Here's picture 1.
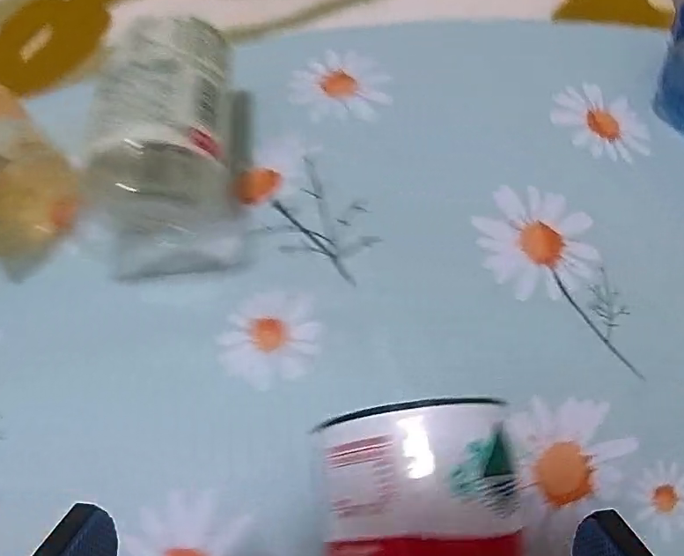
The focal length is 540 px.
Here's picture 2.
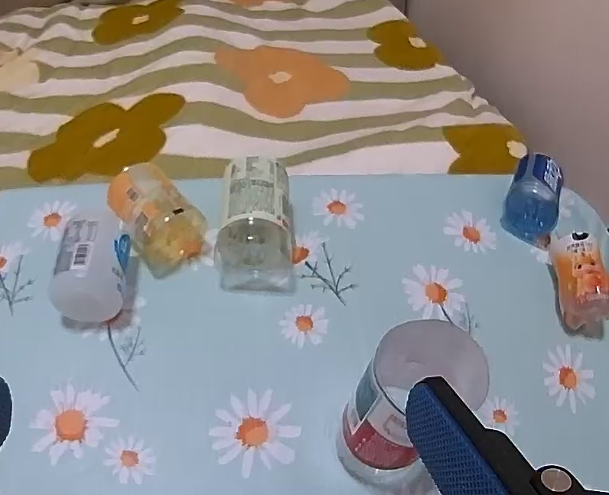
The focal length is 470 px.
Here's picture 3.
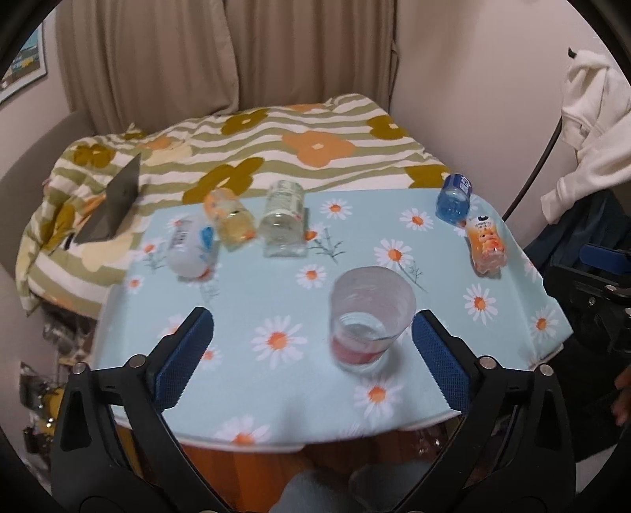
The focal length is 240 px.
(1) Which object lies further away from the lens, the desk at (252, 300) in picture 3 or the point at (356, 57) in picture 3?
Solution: The point at (356, 57) in picture 3
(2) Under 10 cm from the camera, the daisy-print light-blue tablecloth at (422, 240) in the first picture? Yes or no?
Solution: No
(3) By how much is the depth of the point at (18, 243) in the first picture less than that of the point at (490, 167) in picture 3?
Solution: 48.2 cm
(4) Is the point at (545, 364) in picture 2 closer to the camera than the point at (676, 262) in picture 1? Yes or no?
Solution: No
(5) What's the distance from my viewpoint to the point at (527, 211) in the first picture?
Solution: 24.5 cm
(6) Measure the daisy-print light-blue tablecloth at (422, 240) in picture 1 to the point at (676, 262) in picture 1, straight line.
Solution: 13.3 cm
